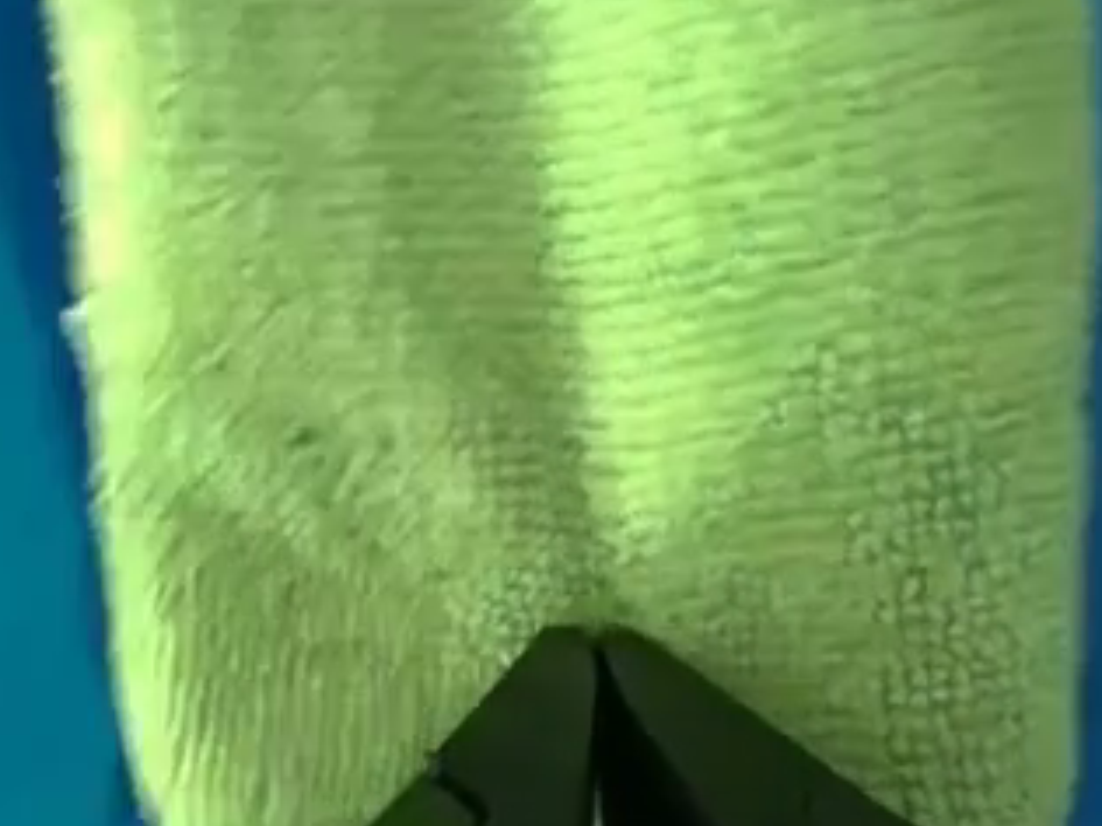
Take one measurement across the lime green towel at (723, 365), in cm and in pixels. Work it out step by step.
True size ≈ 9.5 cm
Edges: (85, 365), (1086, 365)
Apparent size = 1086 − 85 = 1001 px
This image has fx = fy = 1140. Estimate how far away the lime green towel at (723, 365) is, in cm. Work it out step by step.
Distance = focal length × true size / apparent size = 1140 × 9.5 / 1001 = 10.8 cm
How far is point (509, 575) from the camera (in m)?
0.11
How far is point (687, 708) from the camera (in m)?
0.09
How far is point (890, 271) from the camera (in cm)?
10.2
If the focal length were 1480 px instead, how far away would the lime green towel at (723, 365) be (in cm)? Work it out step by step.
Distance = focal length × true size / apparent size = 1480 × 9.5 / 1001 = 14.0 cm
